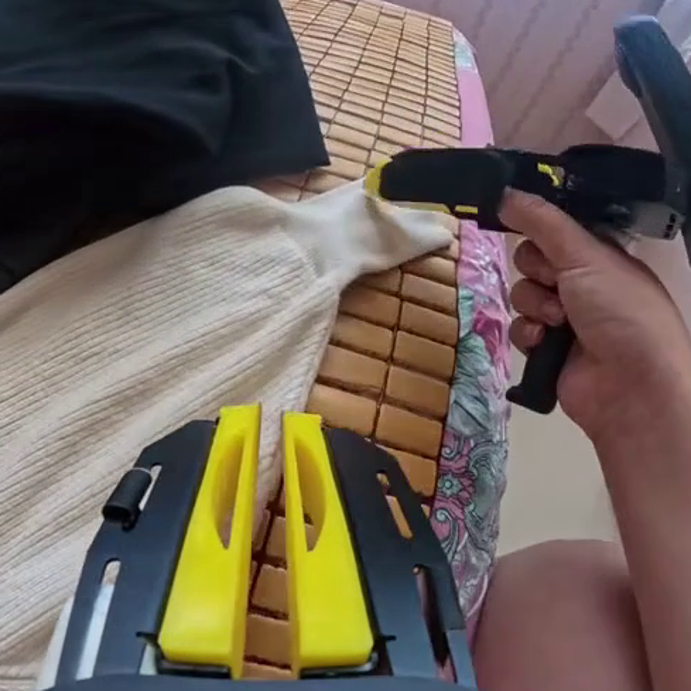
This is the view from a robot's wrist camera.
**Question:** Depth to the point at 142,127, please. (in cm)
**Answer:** 22.6 cm.

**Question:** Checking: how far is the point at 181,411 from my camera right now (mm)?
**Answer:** 215 mm.

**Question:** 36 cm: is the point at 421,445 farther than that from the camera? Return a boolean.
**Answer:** False

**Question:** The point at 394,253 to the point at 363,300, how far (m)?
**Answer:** 0.053 m.

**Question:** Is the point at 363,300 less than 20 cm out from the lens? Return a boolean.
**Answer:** False

